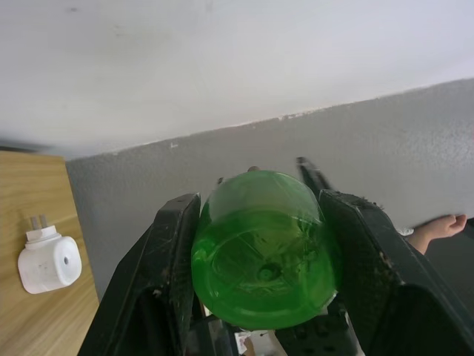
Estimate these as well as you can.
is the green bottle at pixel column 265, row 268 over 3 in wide nope
